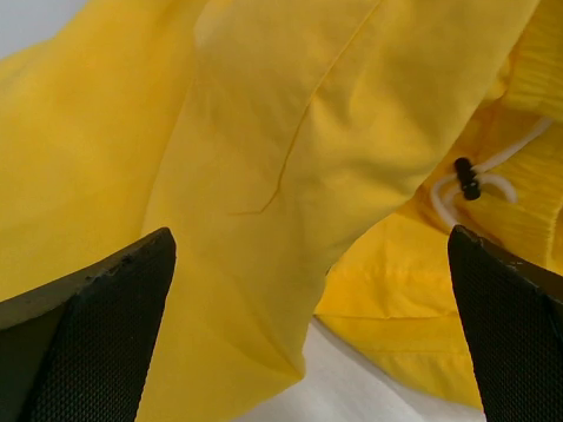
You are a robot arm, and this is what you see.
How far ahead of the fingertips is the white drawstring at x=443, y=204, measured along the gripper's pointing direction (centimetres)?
9.1cm
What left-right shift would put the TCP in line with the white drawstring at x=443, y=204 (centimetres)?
right: 8.5cm
